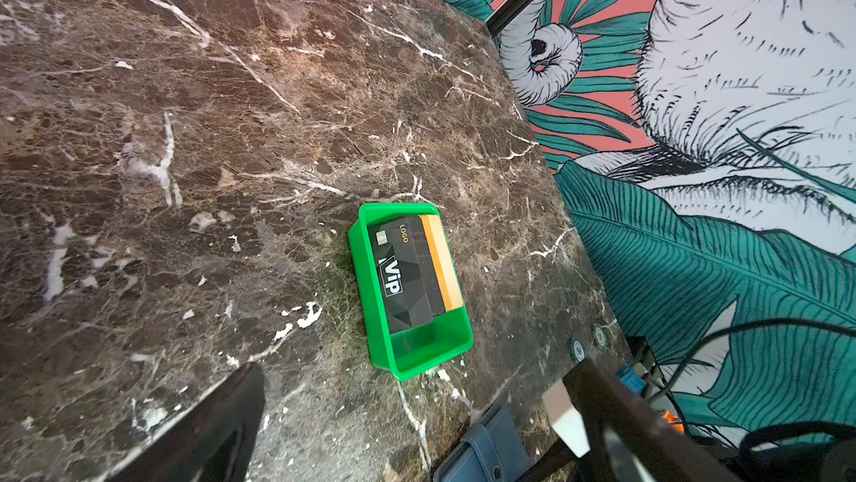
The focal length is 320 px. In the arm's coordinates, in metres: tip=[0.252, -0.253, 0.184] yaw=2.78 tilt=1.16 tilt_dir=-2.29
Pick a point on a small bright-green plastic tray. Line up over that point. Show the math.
Small bright-green plastic tray: pixel (408, 352)
Where the gripper would land: (244, 400)
Gap right in the picture ≈ 0.126 m
Gap up in the picture ≈ 0.036 m
Picture right, in the arm's axes = (cos(yaw), sin(yaw)) = (cos(2.78), sin(2.78)) = (-0.935, 0.354)
Picture up, in the arm's axes = (-sin(yaw), cos(yaw)) = (-0.354, -0.935)
Move = gap right × picture right + gap up × picture up = 0.126 × (-0.935, 0.354) + 0.036 × (-0.354, -0.935) = (-0.131, 0.011) m
New position = tip + move = (0.252, -0.253) + (-0.131, 0.011) = (0.121, -0.242) m
Distance to move = √((-0.131)² + 0.011²) = 0.131 m
Lined up before moving (within 0.02 m)? 0.131 ≥ 0.02, so no
